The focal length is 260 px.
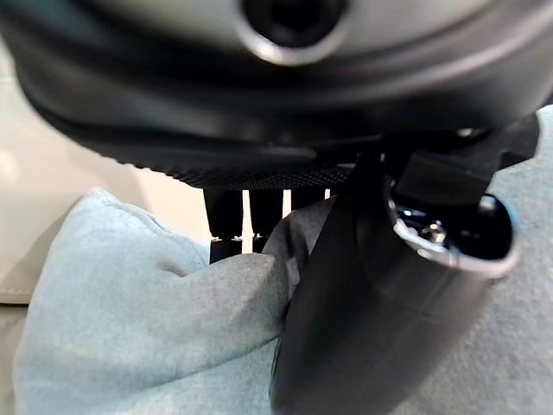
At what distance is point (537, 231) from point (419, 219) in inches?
2.75

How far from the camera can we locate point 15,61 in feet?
0.168

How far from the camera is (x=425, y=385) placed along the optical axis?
95 millimetres

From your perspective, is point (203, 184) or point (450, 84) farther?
point (203, 184)

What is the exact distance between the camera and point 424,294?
0.068m

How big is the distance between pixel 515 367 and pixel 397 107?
0.360ft

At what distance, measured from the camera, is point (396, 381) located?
8.3 cm

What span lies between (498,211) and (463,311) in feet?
0.091

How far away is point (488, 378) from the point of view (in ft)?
0.320

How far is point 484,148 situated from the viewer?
63 millimetres

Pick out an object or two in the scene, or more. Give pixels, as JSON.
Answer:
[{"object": "grey cloth", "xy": [155, 328]}]

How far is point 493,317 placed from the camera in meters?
0.102

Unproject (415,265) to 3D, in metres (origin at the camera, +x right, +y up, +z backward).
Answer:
(0.031, -0.012, -0.065)

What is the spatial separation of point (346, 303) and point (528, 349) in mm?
79

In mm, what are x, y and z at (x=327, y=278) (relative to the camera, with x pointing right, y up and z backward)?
(13, -20, -85)

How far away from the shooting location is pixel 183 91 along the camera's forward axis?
5.3 cm

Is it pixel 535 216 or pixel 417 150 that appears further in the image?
pixel 535 216

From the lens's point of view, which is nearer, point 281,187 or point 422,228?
point 422,228
